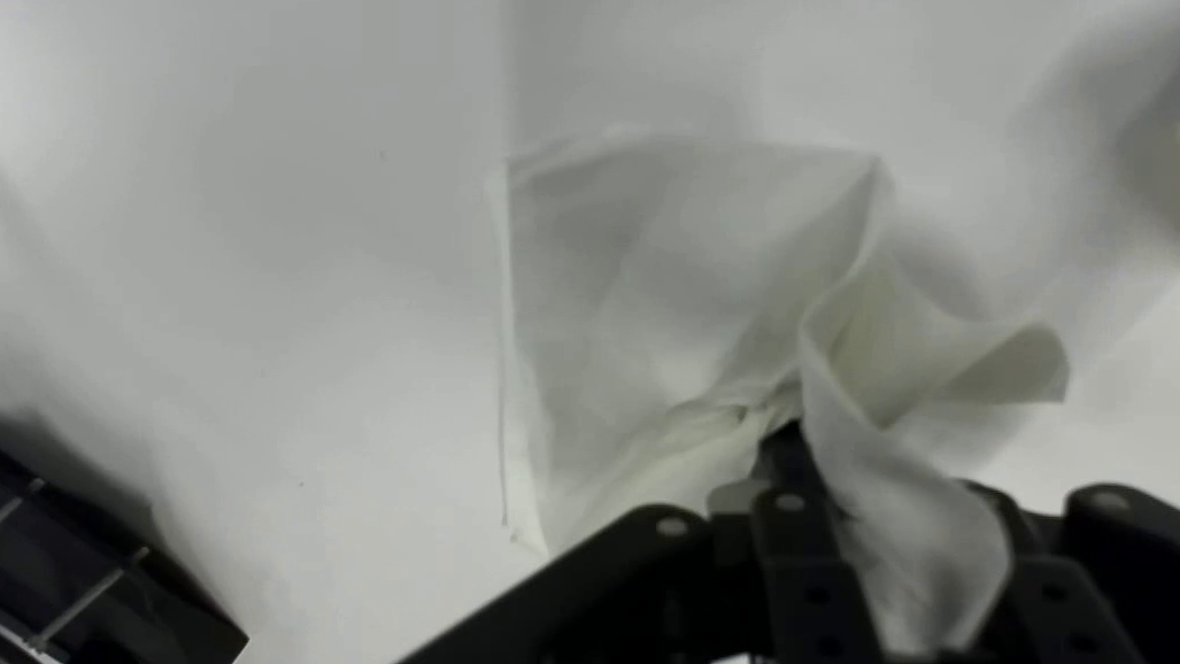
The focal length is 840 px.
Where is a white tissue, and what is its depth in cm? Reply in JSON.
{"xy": [715, 311], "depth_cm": 16.7}
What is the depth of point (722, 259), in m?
0.163
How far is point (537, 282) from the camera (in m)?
0.175
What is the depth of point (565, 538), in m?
0.205
